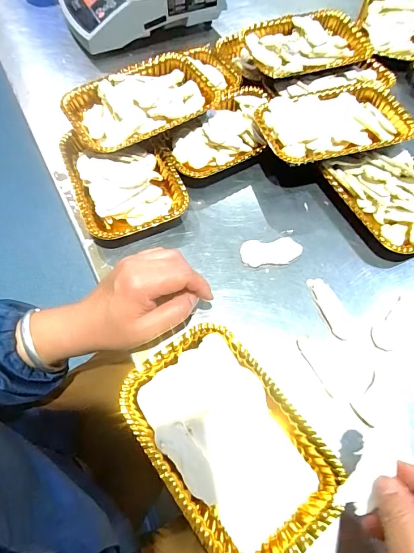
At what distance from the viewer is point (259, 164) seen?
46.2 centimetres

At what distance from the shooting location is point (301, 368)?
33.6 centimetres

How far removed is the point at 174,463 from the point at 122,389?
0.247 ft

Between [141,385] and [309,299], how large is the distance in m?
0.195

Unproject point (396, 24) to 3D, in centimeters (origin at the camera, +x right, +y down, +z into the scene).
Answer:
(33.7, -44.9, 61.6)

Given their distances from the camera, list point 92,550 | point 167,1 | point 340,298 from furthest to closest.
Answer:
point 167,1
point 340,298
point 92,550

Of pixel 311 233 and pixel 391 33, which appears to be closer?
pixel 311 233

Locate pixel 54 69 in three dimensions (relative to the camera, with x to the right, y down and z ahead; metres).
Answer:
(-0.238, -0.322, 0.544)

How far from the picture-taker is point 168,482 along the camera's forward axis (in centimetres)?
27.5

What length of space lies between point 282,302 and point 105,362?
21.4 centimetres

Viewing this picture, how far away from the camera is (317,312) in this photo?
1.189 ft

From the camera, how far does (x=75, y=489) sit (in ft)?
0.731

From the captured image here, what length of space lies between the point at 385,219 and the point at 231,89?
0.288 meters

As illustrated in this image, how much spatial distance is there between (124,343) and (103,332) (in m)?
0.020

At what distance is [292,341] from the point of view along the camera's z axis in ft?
1.137

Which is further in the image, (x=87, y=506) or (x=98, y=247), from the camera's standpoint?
(x=98, y=247)

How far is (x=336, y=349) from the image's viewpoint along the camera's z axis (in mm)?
343

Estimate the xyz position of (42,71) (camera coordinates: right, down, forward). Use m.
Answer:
(-0.254, -0.316, 0.538)

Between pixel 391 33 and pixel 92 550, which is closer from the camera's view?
pixel 92 550

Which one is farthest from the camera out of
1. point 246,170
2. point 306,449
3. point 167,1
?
point 167,1

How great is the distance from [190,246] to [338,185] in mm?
199

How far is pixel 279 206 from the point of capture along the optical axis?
0.435 meters

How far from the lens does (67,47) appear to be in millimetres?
571
